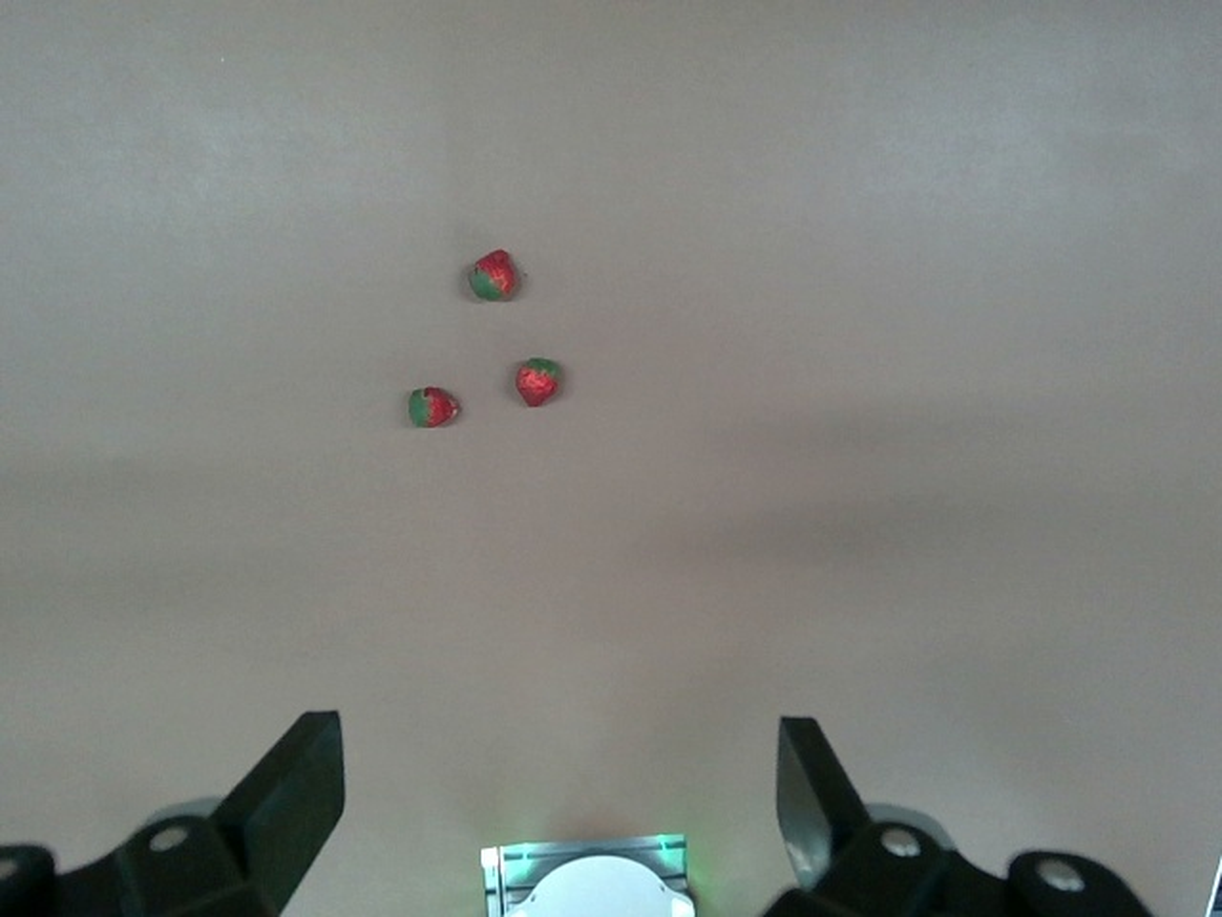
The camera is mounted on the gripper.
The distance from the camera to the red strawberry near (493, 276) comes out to 53.3 cm.
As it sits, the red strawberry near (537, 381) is 2.7 cm tall.
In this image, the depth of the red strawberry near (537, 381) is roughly 55.6 cm.
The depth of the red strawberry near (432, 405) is 56.0 cm.
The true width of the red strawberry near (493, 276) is 3.5 cm.
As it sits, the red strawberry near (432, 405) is 2.2 cm tall.
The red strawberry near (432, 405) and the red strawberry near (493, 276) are 10.8 cm apart.
